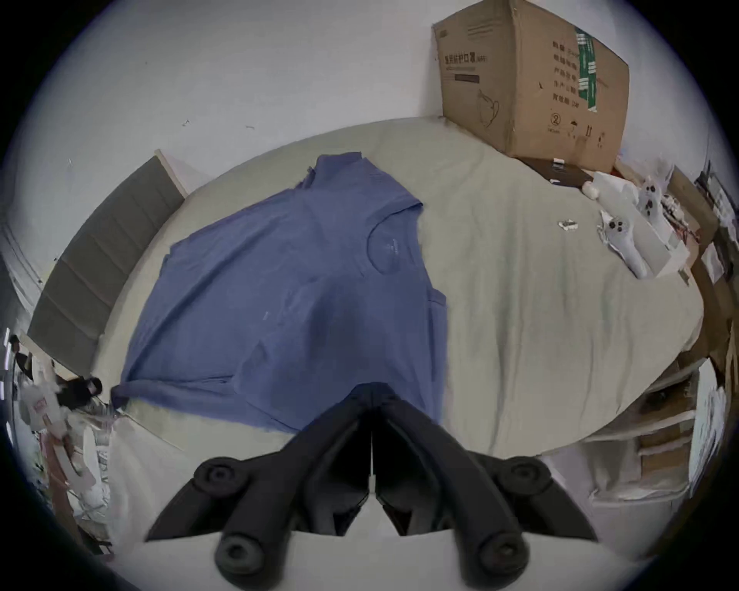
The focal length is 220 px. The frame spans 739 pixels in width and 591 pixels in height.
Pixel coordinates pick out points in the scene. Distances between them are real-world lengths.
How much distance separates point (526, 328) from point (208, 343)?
410 mm

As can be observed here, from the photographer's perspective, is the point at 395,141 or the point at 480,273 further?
the point at 395,141

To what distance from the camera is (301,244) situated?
0.33 meters

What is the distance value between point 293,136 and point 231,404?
3.710ft

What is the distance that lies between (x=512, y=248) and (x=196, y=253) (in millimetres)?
641

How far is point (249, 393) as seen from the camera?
0.20 meters

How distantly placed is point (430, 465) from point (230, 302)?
13.40 inches

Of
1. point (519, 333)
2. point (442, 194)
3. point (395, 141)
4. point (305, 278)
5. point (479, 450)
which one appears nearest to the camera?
point (479, 450)

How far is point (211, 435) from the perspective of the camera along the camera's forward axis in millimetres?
183

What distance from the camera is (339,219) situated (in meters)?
0.35

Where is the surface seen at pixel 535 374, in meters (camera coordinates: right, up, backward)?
(0.161, -0.076, -0.164)

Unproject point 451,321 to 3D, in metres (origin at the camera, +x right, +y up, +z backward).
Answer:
(0.085, -0.027, -0.215)

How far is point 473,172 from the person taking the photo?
1.261ft

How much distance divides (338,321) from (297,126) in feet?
3.48

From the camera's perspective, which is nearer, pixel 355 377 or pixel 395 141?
pixel 355 377

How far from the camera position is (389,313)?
229 millimetres

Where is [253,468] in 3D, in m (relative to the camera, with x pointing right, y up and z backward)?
(-0.034, -0.051, -0.045)

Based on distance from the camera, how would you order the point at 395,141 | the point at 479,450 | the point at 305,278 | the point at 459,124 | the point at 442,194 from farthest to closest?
the point at 459,124 → the point at 395,141 → the point at 442,194 → the point at 305,278 → the point at 479,450

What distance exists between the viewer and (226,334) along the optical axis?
0.26 meters

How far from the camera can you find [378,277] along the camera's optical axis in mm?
263

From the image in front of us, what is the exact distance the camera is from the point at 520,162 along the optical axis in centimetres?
40.9

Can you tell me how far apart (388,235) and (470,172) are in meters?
0.27
